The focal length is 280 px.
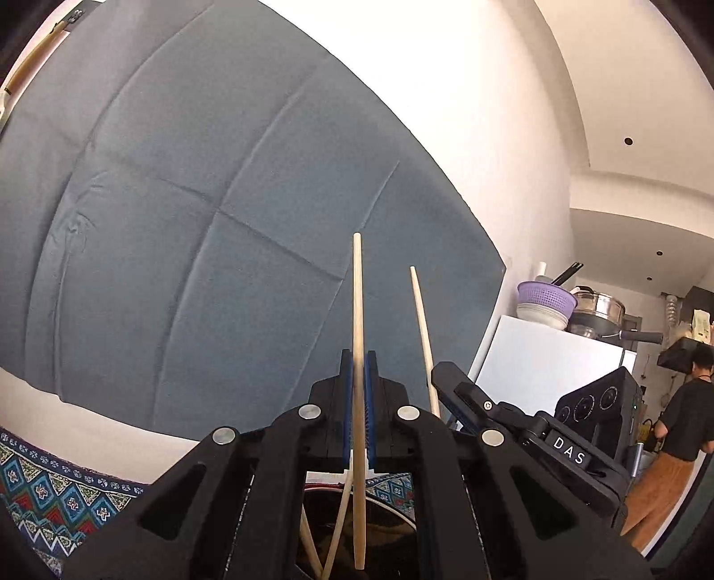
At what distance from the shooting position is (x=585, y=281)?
85.20 inches

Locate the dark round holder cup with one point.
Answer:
(393, 527)

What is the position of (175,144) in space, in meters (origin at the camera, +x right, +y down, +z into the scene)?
(-0.203, -0.165, 0.228)

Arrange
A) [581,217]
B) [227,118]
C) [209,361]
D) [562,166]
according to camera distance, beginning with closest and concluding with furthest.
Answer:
[227,118], [209,361], [562,166], [581,217]

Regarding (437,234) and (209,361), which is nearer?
(209,361)

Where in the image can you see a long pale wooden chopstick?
(358, 312)

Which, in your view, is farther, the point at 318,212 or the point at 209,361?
the point at 318,212

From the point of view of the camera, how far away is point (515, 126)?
2.441 feet

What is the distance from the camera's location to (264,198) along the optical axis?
0.314 metres

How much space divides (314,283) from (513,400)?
0.741 metres

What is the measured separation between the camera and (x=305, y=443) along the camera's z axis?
68mm

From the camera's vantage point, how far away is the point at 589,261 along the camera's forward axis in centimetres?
197.7

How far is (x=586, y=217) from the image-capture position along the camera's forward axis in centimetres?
155.2

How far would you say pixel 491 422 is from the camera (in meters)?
0.129

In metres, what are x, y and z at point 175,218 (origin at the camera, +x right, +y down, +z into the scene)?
(-0.200, -0.080, 0.250)

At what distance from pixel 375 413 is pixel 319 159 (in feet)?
1.157

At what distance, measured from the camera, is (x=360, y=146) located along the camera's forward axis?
0.384 meters

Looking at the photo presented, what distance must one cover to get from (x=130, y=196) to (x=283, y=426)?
29.9 cm

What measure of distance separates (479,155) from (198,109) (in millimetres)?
646
